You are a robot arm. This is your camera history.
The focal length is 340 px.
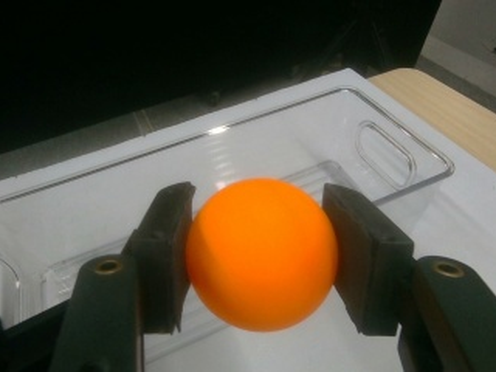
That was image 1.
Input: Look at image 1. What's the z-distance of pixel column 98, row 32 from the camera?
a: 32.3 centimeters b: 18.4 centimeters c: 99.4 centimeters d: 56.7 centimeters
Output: c
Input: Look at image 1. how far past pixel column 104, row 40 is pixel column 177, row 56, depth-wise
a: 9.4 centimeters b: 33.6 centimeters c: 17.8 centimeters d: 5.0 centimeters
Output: c
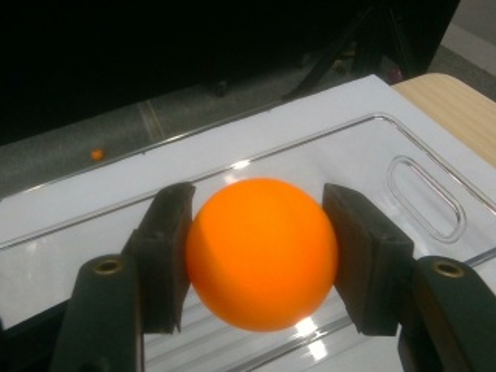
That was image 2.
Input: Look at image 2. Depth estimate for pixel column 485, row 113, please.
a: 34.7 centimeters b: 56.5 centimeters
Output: a
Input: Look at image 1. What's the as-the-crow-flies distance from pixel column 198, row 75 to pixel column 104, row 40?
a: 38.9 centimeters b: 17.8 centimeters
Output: a
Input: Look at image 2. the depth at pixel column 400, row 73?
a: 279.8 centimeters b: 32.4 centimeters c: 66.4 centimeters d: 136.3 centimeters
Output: d
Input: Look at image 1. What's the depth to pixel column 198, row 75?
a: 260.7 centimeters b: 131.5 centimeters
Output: b
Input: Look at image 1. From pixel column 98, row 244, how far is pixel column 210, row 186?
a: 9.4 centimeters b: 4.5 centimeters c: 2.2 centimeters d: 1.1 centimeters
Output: a
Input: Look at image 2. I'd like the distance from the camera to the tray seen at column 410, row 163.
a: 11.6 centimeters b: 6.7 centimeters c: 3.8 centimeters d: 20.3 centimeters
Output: d
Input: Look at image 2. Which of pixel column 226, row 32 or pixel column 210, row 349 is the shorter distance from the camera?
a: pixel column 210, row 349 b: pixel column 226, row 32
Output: a
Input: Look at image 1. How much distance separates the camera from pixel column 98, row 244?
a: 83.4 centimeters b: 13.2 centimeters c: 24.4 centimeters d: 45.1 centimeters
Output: c
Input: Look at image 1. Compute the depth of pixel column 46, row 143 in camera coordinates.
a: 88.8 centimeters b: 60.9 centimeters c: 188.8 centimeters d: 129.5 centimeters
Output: d
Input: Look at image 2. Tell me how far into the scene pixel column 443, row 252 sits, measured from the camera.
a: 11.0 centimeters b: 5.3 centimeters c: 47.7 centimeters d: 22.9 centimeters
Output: d
